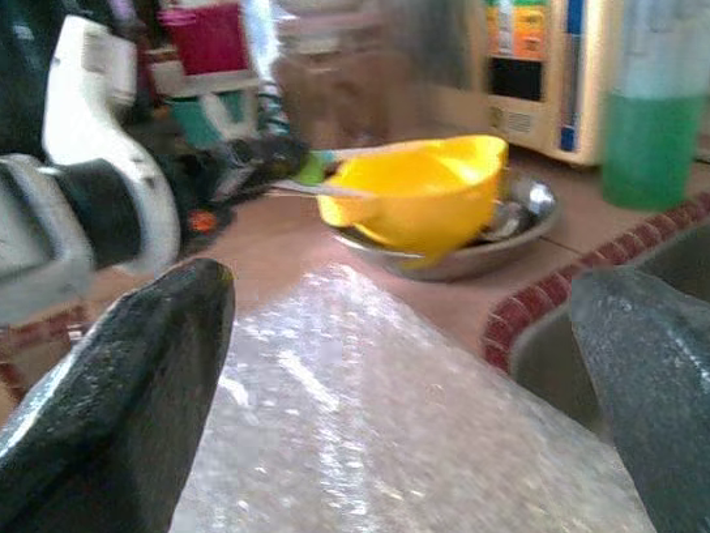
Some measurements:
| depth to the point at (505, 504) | 17.0cm |
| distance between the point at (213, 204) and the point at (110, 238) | 4.8cm |
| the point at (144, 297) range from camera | 7.8cm |
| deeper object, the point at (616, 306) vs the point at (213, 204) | the point at (213, 204) |
